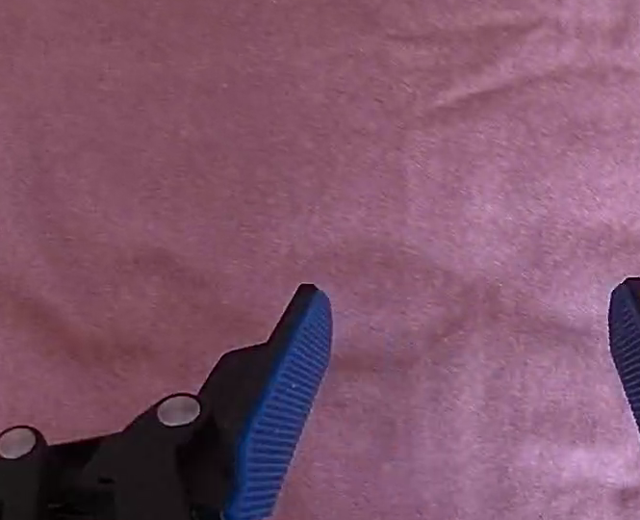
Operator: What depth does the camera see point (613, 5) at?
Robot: 9.4 inches
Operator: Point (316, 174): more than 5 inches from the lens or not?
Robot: Yes
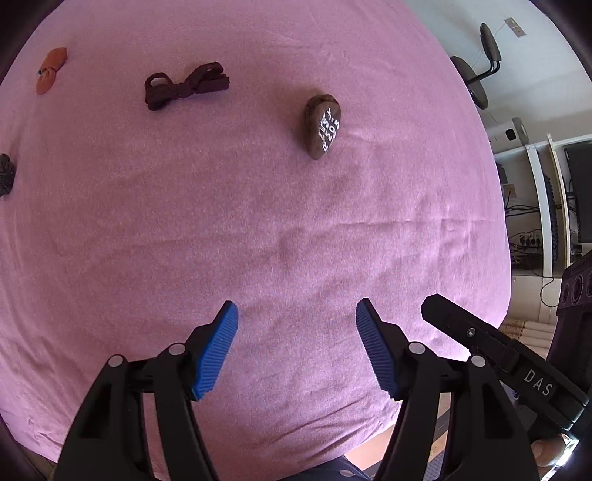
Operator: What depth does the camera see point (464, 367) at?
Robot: 2.5 inches
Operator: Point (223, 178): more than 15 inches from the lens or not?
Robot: No
